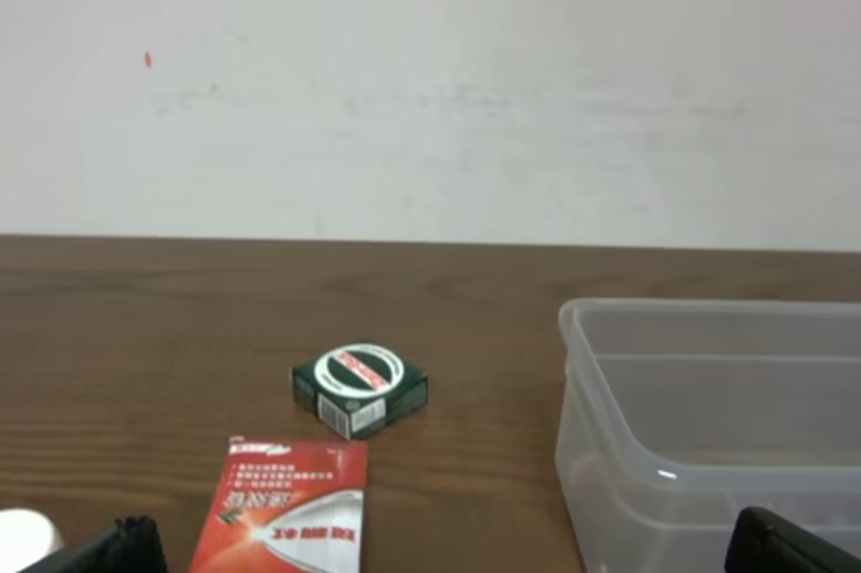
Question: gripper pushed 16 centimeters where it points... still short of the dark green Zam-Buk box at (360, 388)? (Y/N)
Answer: Y

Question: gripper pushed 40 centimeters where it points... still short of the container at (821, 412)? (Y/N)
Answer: N

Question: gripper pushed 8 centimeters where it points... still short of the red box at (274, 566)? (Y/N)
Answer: Y

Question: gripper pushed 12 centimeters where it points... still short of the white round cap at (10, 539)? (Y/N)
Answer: N

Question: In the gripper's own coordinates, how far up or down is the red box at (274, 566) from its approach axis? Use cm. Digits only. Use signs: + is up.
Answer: -12.5

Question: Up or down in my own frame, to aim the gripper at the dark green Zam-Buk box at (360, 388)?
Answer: down

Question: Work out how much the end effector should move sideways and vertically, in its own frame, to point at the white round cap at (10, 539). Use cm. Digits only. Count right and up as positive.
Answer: (-11.8, -5.2)

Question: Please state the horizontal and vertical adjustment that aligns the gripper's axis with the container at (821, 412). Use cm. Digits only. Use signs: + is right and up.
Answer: (22.7, -12.2)

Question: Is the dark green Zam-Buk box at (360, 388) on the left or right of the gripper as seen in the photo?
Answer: left

